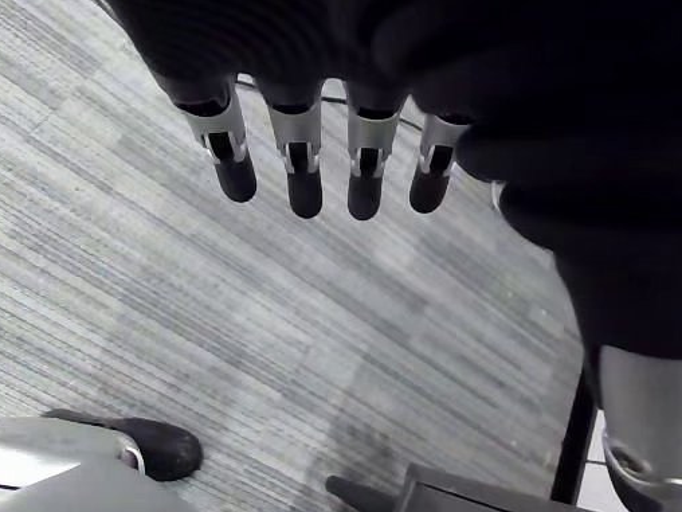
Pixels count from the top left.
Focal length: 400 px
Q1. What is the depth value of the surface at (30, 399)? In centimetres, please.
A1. 50.7 cm

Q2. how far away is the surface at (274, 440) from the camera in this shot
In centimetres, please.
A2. 58.3 cm

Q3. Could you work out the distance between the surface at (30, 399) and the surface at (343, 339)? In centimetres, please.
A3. 39.4 cm

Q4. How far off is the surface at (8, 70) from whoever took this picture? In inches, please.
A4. 22.9 in

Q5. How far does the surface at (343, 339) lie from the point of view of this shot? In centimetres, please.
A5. 65.1 cm

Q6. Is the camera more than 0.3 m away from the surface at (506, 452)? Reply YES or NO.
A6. YES

